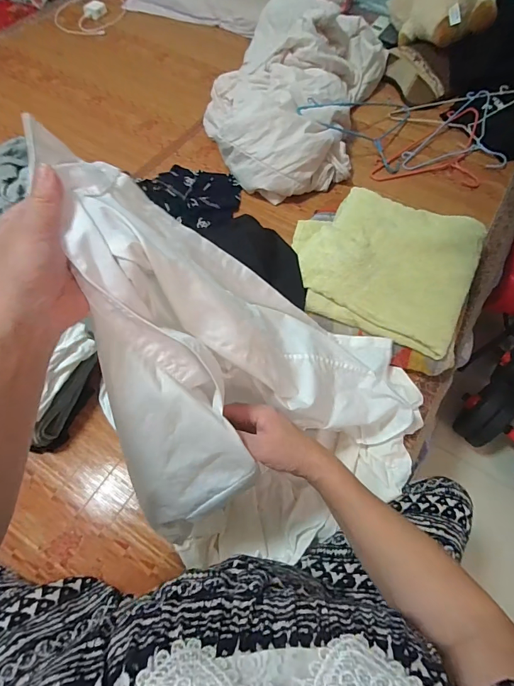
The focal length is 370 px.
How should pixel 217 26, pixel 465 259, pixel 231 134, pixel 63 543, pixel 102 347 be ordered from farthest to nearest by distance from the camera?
pixel 217 26
pixel 231 134
pixel 465 259
pixel 63 543
pixel 102 347

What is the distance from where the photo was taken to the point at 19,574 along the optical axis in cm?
60.0

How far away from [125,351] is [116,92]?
1.117 m

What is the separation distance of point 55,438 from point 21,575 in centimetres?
20.4

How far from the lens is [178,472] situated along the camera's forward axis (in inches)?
15.90

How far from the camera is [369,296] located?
687 millimetres

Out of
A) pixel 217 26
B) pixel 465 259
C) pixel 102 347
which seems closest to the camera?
pixel 102 347

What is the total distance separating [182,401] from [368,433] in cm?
39.3

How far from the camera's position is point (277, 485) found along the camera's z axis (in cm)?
61.6

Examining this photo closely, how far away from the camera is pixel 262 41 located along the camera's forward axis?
111.7 centimetres

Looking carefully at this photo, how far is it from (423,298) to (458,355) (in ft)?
0.577

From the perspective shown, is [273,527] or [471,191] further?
[471,191]

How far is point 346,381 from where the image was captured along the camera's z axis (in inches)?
23.24

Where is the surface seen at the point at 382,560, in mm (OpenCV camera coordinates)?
(125, 215, 369)

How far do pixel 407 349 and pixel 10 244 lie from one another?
0.613 m

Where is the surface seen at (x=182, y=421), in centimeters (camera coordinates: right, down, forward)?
(-7.2, 7.7, 37.3)

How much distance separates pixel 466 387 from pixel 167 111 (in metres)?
1.270

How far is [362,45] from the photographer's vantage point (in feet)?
3.410

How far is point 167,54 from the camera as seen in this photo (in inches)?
47.03

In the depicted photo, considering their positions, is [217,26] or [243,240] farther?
[217,26]

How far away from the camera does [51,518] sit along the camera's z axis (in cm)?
60.5

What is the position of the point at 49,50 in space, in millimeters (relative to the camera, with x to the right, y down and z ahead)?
(-669, -948, 1220)

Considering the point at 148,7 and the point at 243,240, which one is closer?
the point at 243,240
